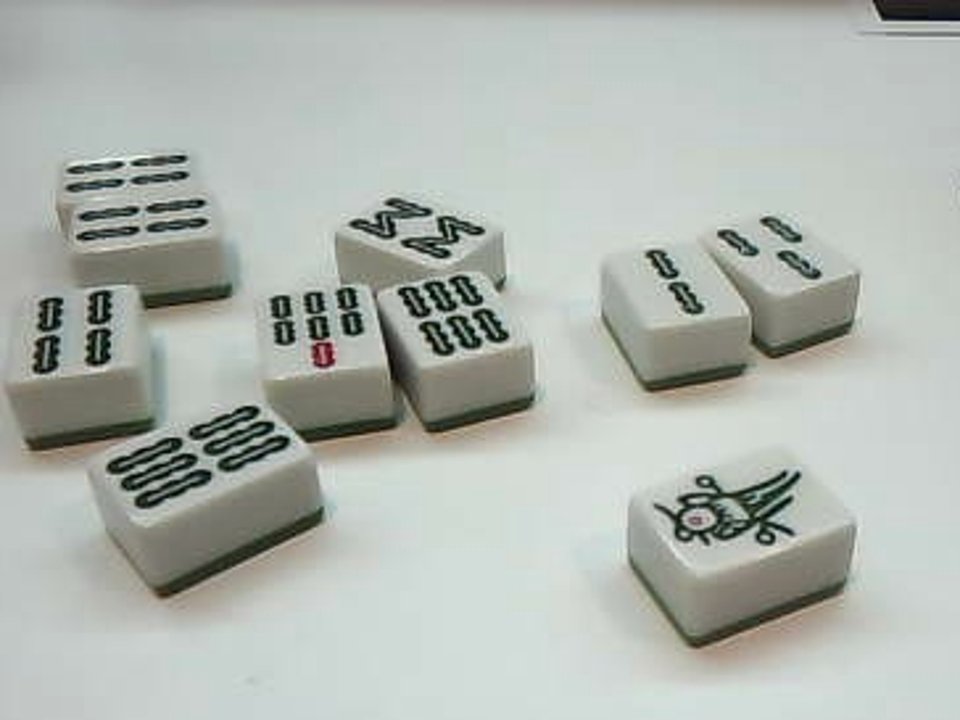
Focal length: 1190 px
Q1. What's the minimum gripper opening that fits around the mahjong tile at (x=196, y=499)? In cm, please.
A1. 4.7

